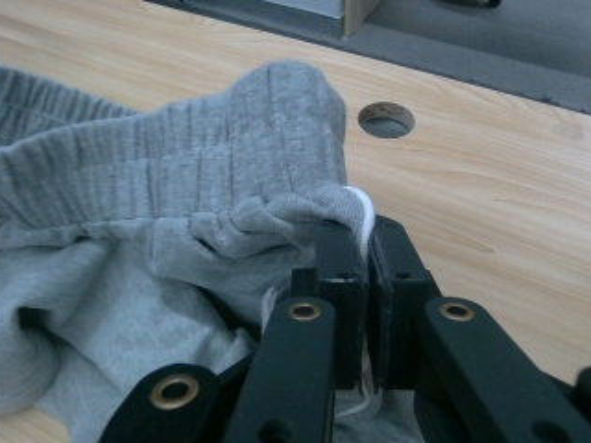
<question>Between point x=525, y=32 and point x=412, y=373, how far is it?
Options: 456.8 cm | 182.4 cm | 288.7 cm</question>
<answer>182.4 cm</answer>
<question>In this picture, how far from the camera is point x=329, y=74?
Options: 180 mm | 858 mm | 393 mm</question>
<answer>393 mm</answer>
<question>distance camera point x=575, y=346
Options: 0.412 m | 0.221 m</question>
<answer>0.221 m</answer>
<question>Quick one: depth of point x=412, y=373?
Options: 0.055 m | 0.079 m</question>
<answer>0.079 m</answer>
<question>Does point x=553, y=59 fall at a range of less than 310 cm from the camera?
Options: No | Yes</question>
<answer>Yes</answer>
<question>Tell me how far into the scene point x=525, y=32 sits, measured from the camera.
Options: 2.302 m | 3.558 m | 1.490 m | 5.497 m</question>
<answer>1.490 m</answer>
